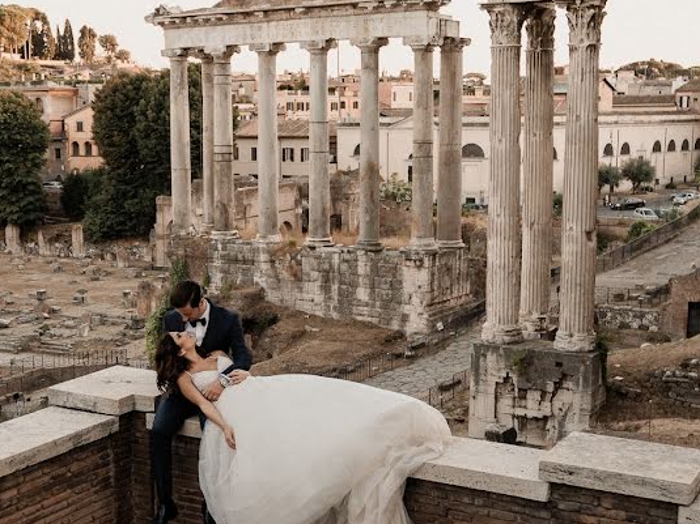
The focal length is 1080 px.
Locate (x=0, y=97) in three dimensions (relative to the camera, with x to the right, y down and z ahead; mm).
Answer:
(-18251, -8643, 55420)

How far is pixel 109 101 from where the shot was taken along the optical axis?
5202 centimetres

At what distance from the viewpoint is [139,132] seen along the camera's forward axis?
50972mm

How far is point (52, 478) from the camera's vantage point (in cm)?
596

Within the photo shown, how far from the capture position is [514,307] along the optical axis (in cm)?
1612

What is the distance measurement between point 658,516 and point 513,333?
1108 centimetres

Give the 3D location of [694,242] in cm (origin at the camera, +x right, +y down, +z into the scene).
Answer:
(1243, -70, 4037)

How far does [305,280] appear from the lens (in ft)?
78.6

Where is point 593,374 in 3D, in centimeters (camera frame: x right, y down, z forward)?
(340, 158, 1546)

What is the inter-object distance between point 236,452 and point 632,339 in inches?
768

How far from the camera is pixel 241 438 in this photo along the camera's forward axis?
5573 millimetres

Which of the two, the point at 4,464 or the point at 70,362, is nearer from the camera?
the point at 4,464

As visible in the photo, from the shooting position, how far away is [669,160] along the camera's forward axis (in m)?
66.4

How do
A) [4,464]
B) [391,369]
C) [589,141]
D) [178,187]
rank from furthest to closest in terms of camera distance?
[178,187]
[391,369]
[589,141]
[4,464]

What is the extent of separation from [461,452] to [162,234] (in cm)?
4129

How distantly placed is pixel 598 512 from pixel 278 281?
19.4 meters

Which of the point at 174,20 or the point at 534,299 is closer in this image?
the point at 534,299

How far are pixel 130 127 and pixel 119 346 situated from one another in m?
23.4

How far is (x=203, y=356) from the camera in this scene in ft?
20.2

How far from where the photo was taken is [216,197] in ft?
82.9

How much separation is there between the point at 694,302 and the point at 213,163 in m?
11.1

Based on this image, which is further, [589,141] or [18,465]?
[589,141]

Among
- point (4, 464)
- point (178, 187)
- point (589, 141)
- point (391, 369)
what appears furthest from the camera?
point (178, 187)
